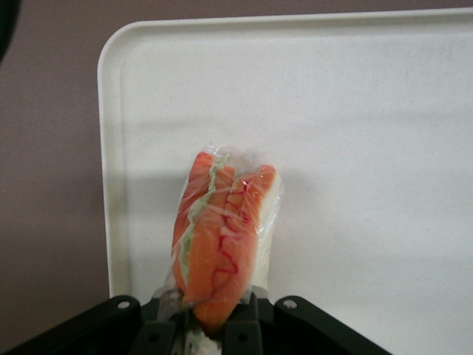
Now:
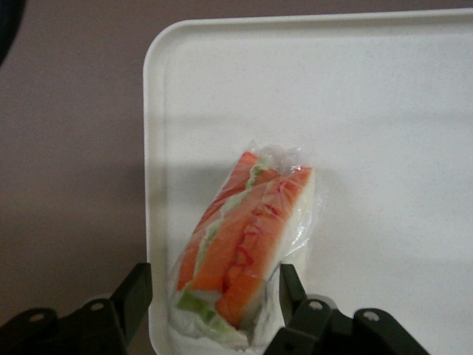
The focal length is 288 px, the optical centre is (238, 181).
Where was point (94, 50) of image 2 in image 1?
[46, 52]
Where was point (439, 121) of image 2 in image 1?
[387, 117]
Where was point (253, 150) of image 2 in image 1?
[209, 150]
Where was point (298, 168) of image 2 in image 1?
[258, 167]
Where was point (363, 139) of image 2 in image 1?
[318, 136]
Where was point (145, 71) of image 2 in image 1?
[100, 73]
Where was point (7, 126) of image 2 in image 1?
out of view
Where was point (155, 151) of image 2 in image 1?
[113, 154]
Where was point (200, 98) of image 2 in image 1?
[157, 100]
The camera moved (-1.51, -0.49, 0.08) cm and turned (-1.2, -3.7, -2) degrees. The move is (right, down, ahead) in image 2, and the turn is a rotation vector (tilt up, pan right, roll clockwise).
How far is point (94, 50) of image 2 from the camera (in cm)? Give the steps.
In image 1: (46, 52)
Lens distortion: small
With the camera's turn undone = (46, 52) rotated by (1.2, 3.7, 2) degrees = (75, 44)
Disparity in x = 75 - 94 = -19 px
Pixels from centre = 75 - 238 = -163 px
Depth = (focal length * move right - pixels from centre * move ahead) / disparity = (288 * (-1.51) - (-163) * 0.08) / (-19) = (-434.88 - (-13.04)) / (-19) = -421.84 / (-19) = 22.2 cm
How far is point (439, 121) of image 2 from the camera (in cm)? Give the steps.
In image 1: (387, 117)
Lens distortion: small
With the camera's turn undone = (387, 117) rotated by (1.2, 3.7, 2) degrees = (415, 114)
Disparity in x = 415 - 439 = -24 px
Pixels from centre = 415 - 238 = 177 px
Depth = (focal length * move right - pixels from centre * move ahead) / disparity = (288 * (-1.51) - 177 * 0.08) / (-24) = (-434.88 - 14.16) / (-24) = -449.04 / (-24) = 18.7 cm
